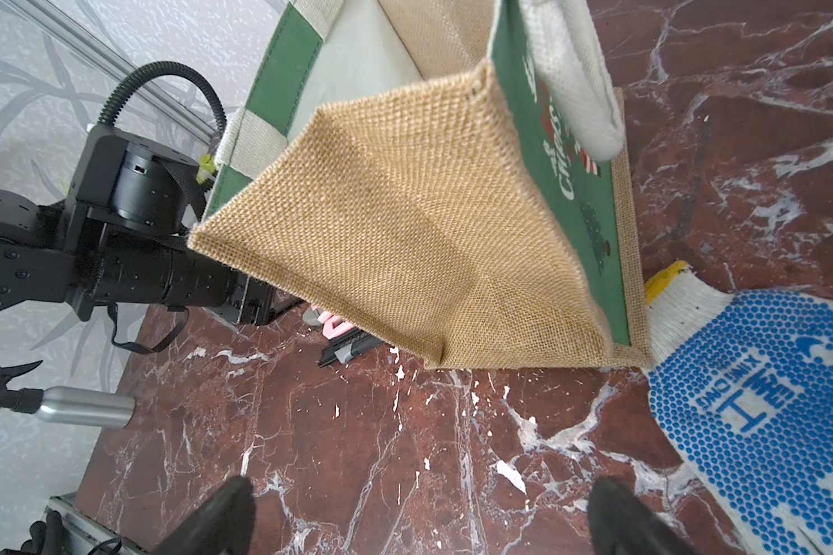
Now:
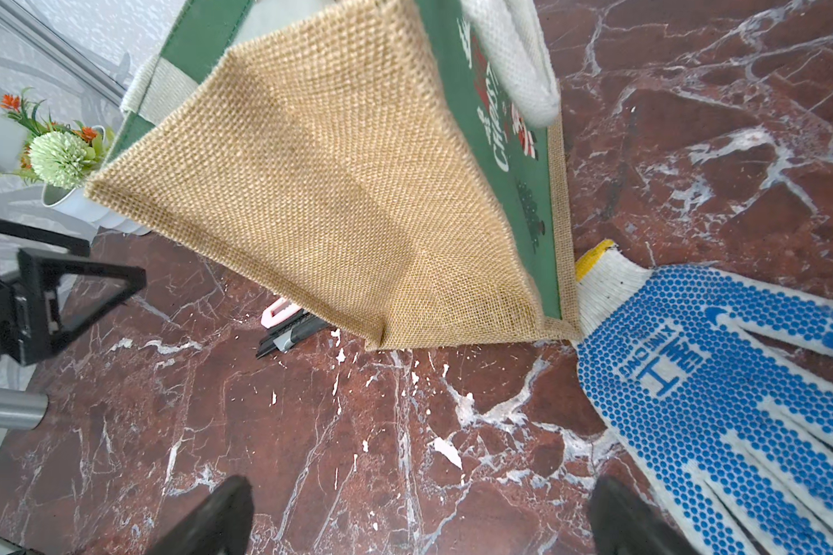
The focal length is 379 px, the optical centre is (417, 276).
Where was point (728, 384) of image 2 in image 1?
[826, 423]
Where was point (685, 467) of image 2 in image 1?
[775, 511]
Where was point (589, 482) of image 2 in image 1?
[664, 517]
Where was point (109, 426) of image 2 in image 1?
[188, 429]
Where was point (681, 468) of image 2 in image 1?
[770, 512]
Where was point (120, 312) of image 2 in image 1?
[194, 322]
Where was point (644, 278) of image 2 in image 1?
[723, 304]
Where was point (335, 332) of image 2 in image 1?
[394, 349]
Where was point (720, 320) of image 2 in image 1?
[815, 352]
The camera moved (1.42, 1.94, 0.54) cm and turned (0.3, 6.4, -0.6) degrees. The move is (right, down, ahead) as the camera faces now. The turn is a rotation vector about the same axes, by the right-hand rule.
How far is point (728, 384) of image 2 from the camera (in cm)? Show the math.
Same point in image 1: (826, 423)
Lens distortion: small, but non-square pixels can throw off triangulation
Depth by eye ≈ 23.2 cm
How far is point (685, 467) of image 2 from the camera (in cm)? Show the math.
Same point in image 1: (775, 511)
Lens distortion: small, but non-square pixels can throw off triangulation
Depth by eye ≈ 22.7 cm
